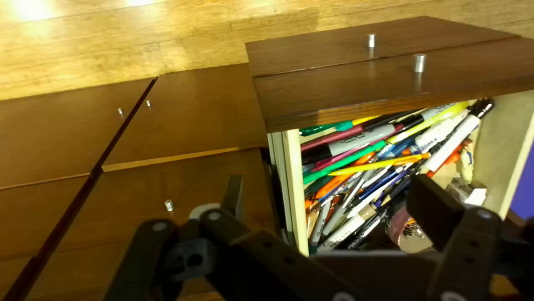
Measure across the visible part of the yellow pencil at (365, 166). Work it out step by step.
Physical span: about 14.2 cm
Opposite edges: (328, 174), (429, 155)
Span in pixels = sqrt((429 - 328)^2 + (174 - 155)^2) = 103 px
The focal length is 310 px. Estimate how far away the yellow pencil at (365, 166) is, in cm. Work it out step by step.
Depth = focal length * physical span / span in pixels = 310 * 14.2 / 103 = 42.7 cm
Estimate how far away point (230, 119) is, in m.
0.83
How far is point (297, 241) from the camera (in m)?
0.42
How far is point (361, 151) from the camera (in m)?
0.42
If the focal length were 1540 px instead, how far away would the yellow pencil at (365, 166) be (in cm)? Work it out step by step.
Depth = focal length * physical span / span in pixels = 1540 * 14.2 / 103 = 212.3 cm
